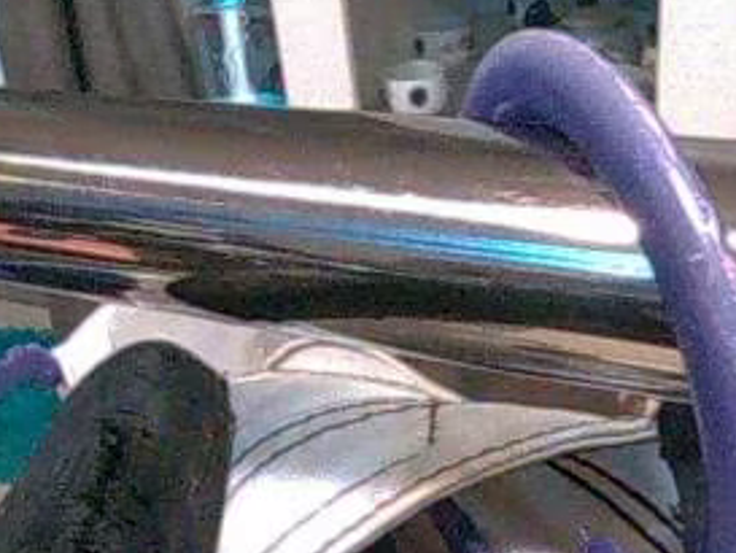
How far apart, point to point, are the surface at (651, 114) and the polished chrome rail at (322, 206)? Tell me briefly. 34mm or so.
